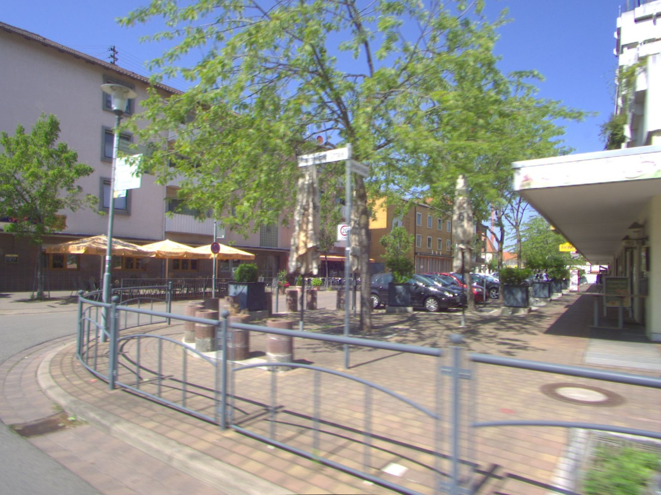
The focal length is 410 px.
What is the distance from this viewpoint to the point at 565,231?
14.1 m

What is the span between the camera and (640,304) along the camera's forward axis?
35.1ft

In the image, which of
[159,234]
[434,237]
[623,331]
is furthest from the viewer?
[434,237]

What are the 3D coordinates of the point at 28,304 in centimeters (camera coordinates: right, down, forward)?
(-1118, 203, 1496)

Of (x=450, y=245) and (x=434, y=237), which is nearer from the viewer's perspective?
(x=434, y=237)

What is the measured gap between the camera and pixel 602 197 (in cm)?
782

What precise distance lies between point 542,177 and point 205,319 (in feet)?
19.7

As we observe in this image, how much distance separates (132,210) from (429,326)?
21042 millimetres

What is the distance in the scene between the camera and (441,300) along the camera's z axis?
15198mm

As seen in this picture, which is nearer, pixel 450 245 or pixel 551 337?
pixel 551 337

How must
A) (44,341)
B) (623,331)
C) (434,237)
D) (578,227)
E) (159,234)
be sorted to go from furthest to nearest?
(434,237) → (159,234) → (578,227) → (623,331) → (44,341)

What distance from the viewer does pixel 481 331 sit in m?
8.85

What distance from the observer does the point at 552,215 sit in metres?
10.3

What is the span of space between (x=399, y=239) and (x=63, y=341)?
114 feet

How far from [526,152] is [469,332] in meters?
3.71

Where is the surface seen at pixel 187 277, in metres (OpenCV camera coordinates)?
(-7.88, 1.61, 22.38)

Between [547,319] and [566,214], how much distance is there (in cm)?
293

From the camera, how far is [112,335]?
8219mm

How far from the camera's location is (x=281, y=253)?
1341 inches

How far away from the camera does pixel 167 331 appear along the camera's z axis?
350 inches

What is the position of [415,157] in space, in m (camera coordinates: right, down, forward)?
(1.47, -1.49, 7.05)

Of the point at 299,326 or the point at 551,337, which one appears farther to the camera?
the point at 299,326

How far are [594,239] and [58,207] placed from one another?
926 inches
